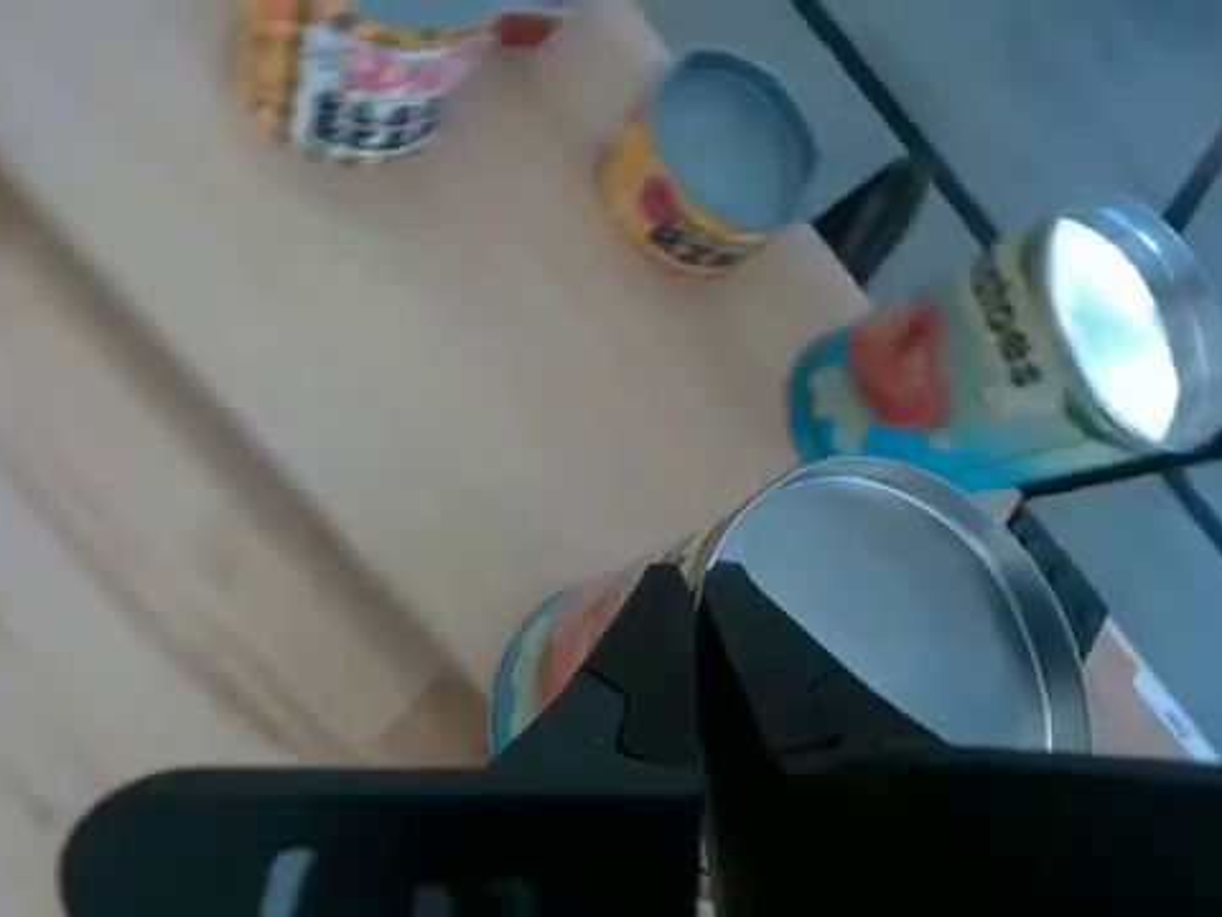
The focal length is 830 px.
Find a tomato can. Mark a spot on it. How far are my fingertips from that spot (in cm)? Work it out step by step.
Where the fingertips would meet: pixel (670, 606), depth ≈ 10.9 cm
Tomato can: pixel (355, 64), depth ≈ 20.1 cm
Ahead = object depth − fingertip depth = 20.1 − 10.9 = 9.2 cm
Right of the fingertips ≈ -6.8 cm
Down from the fingertips ≈ -11.6 cm
Straight-line distance = √(ahead² + right² + down²) = √(9.2² + (-6.8)² + (-11.6)²) = 16.3 cm
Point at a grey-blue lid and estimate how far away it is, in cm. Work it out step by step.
Location: (731, 138)
Opposite edges: (675, 63), (796, 221)
Span in the image = √((796 − 675)² + (221 − 63)²) = 199 px
True span ≈ 6.1 cm
Depth = focal length × true span ÷ span in the image = 830 × 6.1 ÷ 199 = 25.4 cm
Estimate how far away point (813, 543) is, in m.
0.127
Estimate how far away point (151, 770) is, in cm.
21.4
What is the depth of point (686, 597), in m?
0.093
